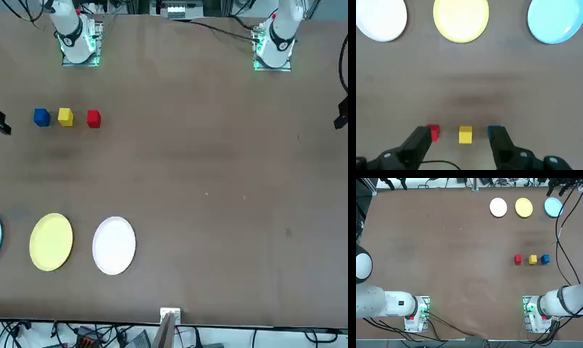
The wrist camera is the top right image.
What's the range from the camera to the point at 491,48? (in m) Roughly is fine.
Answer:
The camera is separated from the point at 491,48 by 0.49 metres.
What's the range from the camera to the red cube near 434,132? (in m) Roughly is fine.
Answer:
The camera is separated from the red cube near 434,132 by 0.52 metres.
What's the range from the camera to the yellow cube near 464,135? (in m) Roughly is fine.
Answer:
The camera is separated from the yellow cube near 464,135 by 0.52 metres.
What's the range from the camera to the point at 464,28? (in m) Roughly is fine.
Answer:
The camera is separated from the point at 464,28 by 0.47 metres.
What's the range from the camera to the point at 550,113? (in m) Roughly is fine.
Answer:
The camera is separated from the point at 550,113 by 0.55 metres.
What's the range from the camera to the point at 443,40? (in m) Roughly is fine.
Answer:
The camera is separated from the point at 443,40 by 0.49 metres.
